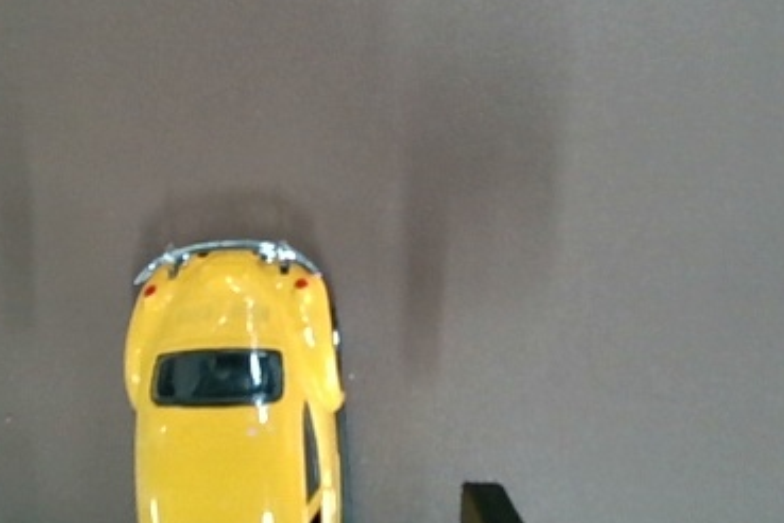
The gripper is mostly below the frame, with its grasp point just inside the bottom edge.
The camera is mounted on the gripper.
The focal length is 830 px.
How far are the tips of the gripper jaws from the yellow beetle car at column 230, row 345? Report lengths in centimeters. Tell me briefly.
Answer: approx 3.1 centimeters
